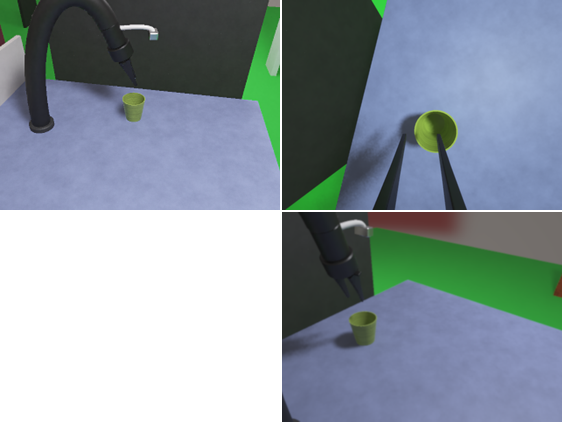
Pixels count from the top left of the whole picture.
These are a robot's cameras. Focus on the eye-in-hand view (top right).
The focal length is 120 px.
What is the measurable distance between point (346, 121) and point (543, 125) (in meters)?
0.913

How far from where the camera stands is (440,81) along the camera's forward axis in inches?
12.59

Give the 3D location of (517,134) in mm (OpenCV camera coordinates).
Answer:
(250, 79, 310)

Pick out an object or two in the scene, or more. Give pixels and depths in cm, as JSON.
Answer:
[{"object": "cup", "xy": [434, 127], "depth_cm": 32.2}]

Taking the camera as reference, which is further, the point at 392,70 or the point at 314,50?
the point at 314,50

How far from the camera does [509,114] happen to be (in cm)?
30.9

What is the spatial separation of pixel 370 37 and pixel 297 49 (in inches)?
17.58

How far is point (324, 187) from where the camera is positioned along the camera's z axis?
115.5cm

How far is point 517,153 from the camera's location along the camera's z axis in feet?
1.022

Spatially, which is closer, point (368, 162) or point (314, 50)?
point (368, 162)

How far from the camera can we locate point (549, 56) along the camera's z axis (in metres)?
0.297

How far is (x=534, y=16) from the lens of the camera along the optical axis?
29.6 cm

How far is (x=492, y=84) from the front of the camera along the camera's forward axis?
0.310 m

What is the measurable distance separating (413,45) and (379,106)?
0.193m

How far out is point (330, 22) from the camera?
0.485 metres

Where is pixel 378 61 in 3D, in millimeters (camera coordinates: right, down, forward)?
(-122, -123, 331)

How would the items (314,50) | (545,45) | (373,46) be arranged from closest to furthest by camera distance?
(545,45), (314,50), (373,46)

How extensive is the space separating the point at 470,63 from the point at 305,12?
56.2cm
